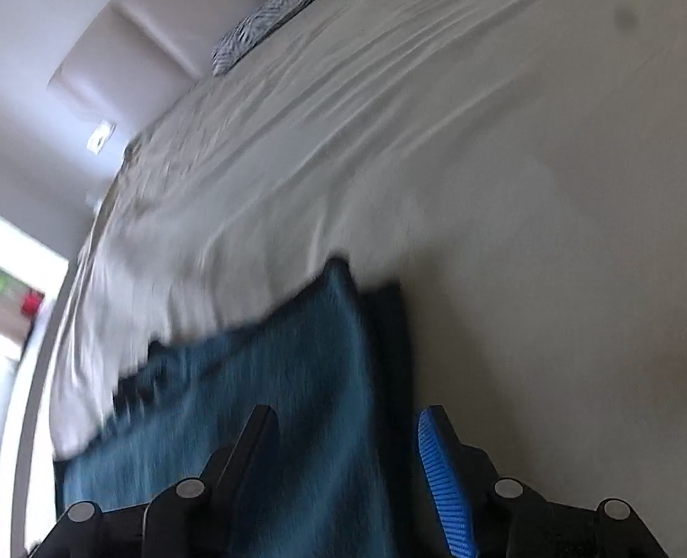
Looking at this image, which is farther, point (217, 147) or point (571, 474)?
point (217, 147)

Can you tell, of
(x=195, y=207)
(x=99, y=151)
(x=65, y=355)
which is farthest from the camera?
(x=99, y=151)

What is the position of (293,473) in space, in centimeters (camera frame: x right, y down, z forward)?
(-2.8, 10.4, 18.9)

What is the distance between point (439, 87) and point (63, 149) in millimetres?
2192

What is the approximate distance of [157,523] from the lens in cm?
5.9

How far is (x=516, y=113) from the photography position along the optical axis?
0.789ft

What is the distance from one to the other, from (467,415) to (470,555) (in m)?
0.108

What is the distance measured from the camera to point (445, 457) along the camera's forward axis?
3.37 inches

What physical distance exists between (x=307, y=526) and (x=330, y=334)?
11.0 centimetres

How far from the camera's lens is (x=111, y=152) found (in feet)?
5.686

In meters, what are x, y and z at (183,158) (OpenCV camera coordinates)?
(-0.358, -0.278, 0.790)

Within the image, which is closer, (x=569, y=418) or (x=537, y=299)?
(x=569, y=418)

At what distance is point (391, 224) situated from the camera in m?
0.257

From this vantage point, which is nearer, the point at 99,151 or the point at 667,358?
the point at 667,358

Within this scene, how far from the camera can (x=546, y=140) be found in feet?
0.697

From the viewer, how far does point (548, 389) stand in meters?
0.145

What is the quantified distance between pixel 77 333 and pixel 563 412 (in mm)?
845

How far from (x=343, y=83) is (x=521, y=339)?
0.395 meters

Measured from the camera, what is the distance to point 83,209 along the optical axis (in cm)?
193.7

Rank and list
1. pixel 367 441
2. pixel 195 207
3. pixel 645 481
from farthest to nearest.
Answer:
pixel 195 207
pixel 367 441
pixel 645 481

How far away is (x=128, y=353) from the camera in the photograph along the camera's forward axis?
1.403 ft

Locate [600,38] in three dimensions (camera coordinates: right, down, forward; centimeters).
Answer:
(21.2, -21.4, 22.6)

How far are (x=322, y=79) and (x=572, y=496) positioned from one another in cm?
53.7
